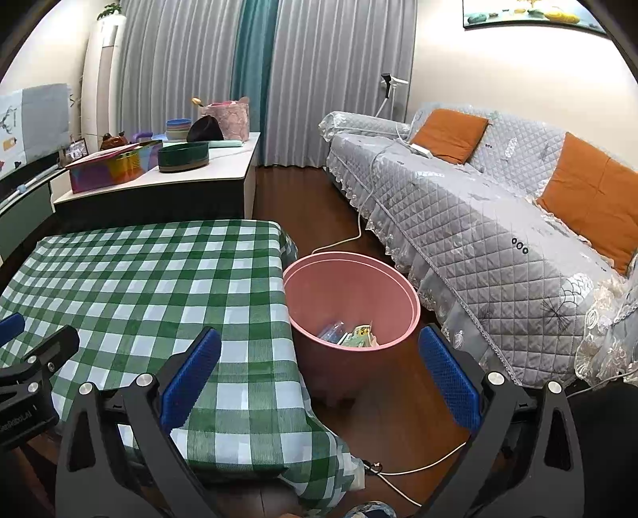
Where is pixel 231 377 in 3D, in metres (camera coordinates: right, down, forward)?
(-0.091, 0.120, 0.224)

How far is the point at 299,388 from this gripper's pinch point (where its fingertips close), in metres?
0.137

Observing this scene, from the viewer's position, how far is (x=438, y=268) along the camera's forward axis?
0.635 m

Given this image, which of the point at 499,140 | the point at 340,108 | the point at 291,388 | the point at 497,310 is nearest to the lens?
the point at 291,388

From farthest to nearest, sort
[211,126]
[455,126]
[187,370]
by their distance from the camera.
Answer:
[455,126]
[211,126]
[187,370]

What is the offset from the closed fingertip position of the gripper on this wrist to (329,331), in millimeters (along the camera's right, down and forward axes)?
(25, 128, 432)

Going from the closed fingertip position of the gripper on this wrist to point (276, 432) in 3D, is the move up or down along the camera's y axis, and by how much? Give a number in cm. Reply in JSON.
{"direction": "down", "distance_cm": 12.0}

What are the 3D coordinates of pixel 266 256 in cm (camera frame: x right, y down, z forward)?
(-8.9, -0.8, 40.8)

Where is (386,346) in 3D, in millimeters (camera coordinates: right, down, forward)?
(94, 118, 317)

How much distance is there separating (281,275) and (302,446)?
24.8 centimetres

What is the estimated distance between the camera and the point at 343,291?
21.13 inches

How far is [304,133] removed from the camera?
6.817ft

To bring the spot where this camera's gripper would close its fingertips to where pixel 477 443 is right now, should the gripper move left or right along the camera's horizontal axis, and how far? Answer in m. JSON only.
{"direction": "right", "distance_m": 0.040}

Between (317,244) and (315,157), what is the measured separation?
4.825 ft

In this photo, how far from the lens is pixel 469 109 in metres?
1.121

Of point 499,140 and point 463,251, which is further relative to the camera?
point 499,140

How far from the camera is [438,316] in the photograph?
2.135ft

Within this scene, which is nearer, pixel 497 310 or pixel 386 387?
pixel 497 310

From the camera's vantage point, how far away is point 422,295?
0.703 metres

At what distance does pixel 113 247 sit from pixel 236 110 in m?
0.756

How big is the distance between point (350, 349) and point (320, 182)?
178.2 centimetres

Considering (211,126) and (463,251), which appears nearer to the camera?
(463,251)

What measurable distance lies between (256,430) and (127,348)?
0.617 feet

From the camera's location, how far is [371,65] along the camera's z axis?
1754mm

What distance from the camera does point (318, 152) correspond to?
2.218 meters

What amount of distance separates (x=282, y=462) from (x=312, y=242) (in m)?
0.990

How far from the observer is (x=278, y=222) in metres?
1.255
